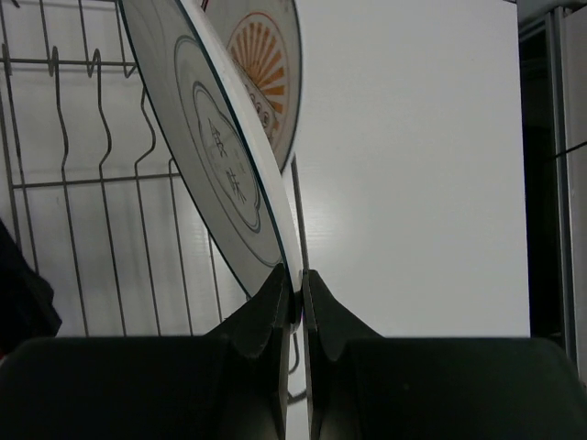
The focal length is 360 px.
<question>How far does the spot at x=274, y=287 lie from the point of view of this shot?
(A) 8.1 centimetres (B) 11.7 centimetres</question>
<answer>B</answer>
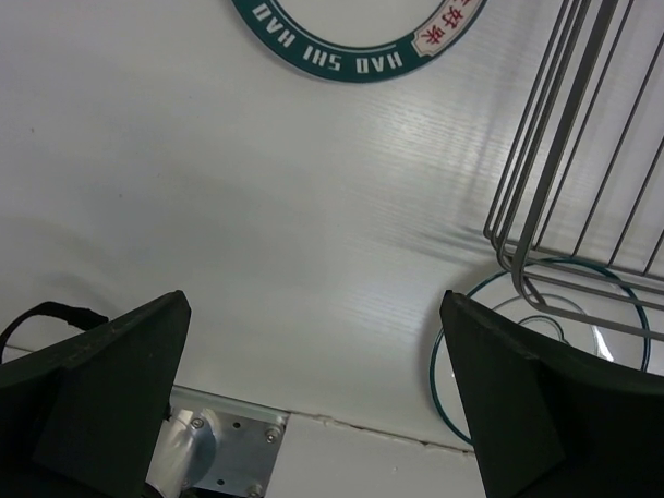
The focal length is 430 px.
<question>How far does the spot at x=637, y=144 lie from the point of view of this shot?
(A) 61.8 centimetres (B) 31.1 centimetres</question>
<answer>B</answer>
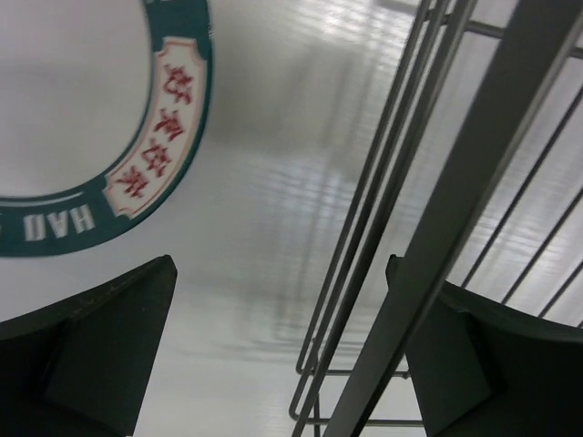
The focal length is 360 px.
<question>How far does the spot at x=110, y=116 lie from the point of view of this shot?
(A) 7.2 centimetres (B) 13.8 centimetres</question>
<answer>B</answer>
